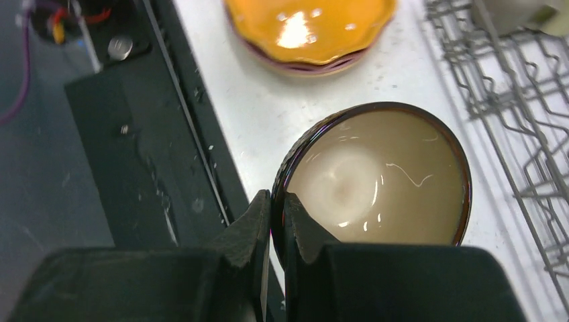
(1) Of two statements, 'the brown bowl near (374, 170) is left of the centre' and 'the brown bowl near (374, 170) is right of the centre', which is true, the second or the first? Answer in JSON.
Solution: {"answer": "the second"}
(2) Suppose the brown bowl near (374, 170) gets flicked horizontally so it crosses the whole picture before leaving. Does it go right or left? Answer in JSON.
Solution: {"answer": "left"}
